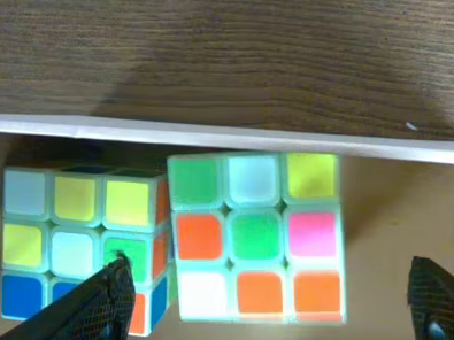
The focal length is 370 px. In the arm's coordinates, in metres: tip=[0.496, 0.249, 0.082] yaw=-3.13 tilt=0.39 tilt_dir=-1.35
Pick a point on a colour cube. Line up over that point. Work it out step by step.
Colour cube: pixel (255, 201)
Going straight down, the gripper lands at: (268, 245)
Offset right in the image: about -0.005 m
Offset up in the image: about 0.015 m
Image right, in the arm's axes = (cos(yaw), sin(yaw)) = (cos(-3.13), sin(-3.13)) = (-1.000, -0.012)
Image up, in the arm's axes = (-sin(yaw), cos(yaw)) = (0.012, -1.000)
Move = offset right * image right + offset up * image up = -0.005 * (-1.000, -0.012) + 0.015 * (0.012, -1.000) = (0.005, -0.015) m
Goal = tip + move = (0.496, 0.249) + (0.005, -0.015) = (0.501, 0.234) m
Length of the move = sqrt(0.005^2 + (-0.015)^2) = 0.016 m
Lined up before moving (within 0.02 m)? 0.016 < 0.02, so yes
